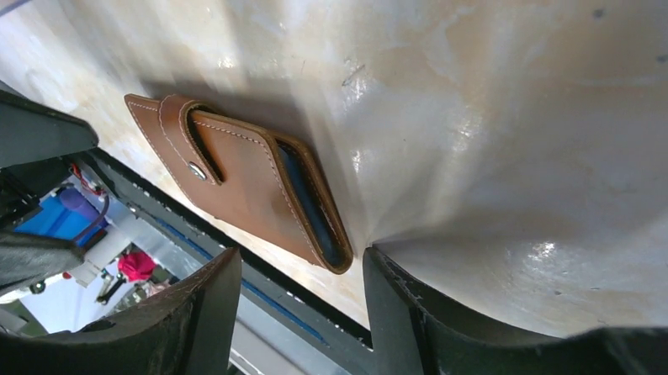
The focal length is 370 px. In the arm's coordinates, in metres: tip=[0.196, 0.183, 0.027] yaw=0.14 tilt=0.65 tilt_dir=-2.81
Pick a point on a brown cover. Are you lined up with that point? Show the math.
Brown cover: pixel (241, 189)
Going straight down, the gripper lands at: (305, 250)
Offset right in the picture ≈ -0.032 m
Offset up in the picture ≈ 0.016 m
Picture right, in the arm's axes = (cos(yaw), sin(yaw)) = (cos(0.14), sin(0.14)) = (0.990, 0.140)
Picture up, in the arm's axes = (-sin(yaw), cos(yaw)) = (-0.140, 0.990)
Move = offset right × picture right + offset up × picture up = -0.032 × (0.990, 0.140) + 0.016 × (-0.140, 0.990) = (-0.034, 0.011) m
New position = tip + move = (0.196, 0.183) + (-0.034, 0.011) = (0.162, 0.194) m
Distance to move = √((-0.034)² + 0.011²) = 0.036 m
Lined up (within 0.02 m)? 0.036 ≥ 0.02, so no
